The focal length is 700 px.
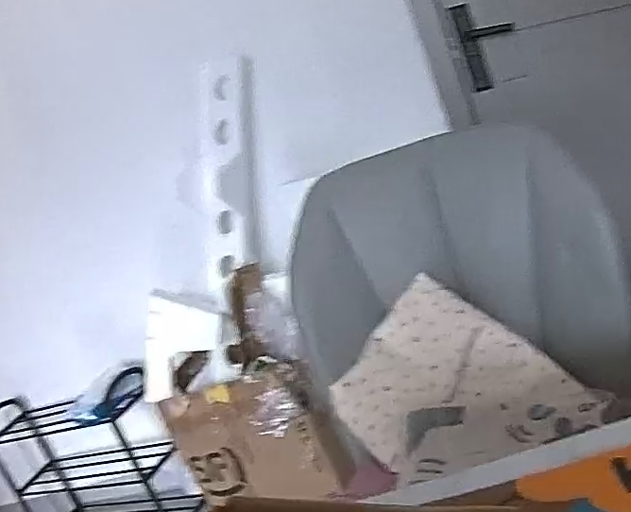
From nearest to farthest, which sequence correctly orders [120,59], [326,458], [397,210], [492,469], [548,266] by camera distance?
1. [492,469]
2. [548,266]
3. [397,210]
4. [326,458]
5. [120,59]

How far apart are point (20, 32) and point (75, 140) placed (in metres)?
0.380

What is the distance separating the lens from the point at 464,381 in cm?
93.1

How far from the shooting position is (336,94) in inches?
70.91

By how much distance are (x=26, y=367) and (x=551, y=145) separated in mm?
1818

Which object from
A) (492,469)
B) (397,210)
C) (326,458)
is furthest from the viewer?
(326,458)

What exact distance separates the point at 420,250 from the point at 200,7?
3.655 feet

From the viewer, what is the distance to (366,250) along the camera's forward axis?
1.029 metres

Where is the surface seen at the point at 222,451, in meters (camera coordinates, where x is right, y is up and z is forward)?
(-0.246, -0.490, 1.755)

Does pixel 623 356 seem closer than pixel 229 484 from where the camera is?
Yes

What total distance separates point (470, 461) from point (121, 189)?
1424mm

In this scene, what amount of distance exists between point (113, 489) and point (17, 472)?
385 mm

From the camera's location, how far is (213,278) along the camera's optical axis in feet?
6.066

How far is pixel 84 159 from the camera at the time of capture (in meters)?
1.937

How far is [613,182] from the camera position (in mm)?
1740

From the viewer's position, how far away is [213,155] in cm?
182.7

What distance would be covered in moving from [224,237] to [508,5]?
0.938 metres

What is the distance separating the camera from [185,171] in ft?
6.243

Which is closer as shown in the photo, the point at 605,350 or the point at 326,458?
the point at 605,350

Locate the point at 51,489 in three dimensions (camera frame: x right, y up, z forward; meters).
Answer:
(-0.943, -0.767, 2.244)

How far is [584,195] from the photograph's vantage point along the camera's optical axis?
0.899m

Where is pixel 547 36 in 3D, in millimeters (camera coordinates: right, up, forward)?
(565, 577, 1675)

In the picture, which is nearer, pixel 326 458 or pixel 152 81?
pixel 326 458
